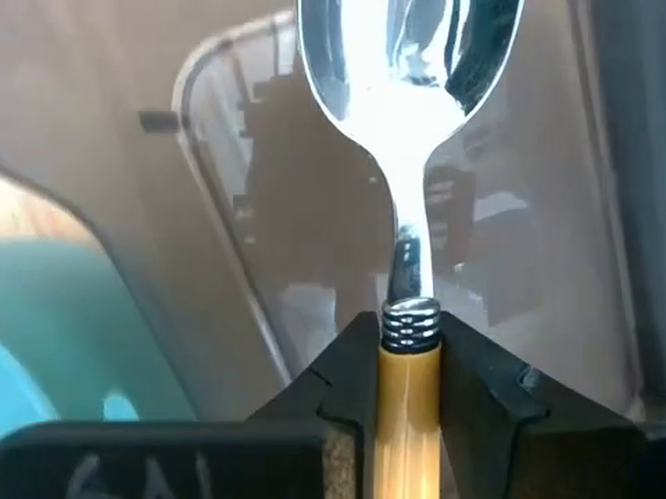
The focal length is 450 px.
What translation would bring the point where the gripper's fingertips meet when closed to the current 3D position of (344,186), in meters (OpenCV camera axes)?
(-0.012, -0.040, 0.039)

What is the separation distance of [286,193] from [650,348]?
146 mm

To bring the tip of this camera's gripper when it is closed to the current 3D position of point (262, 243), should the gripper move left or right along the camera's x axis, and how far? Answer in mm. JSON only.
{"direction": "left", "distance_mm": 39}

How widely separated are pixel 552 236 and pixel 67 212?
0.529 ft

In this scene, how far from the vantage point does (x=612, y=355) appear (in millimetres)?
162

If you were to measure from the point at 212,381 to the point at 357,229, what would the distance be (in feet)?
0.24

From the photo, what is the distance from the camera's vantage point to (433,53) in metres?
0.09

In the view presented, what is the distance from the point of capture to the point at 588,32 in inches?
5.53

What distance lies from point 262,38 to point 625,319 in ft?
0.52

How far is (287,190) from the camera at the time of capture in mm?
147

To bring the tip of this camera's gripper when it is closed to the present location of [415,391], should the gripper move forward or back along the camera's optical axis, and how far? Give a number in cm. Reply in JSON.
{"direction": "back", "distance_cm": 2.5}

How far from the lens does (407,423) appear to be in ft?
0.27

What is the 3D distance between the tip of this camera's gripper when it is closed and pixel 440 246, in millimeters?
52

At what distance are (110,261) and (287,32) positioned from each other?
9.3cm

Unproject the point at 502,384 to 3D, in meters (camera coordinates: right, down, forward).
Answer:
(0.026, 0.021, 0.067)

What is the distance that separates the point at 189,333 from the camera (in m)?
0.15

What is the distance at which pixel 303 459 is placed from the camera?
36 millimetres

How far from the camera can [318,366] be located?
0.248ft

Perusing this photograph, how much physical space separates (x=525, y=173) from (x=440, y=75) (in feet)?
0.23

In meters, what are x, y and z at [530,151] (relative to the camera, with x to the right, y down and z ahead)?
(0.066, -0.033, 0.147)

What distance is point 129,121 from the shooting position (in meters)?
0.14

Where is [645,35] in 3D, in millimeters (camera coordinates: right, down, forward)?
(101, -69, 139)
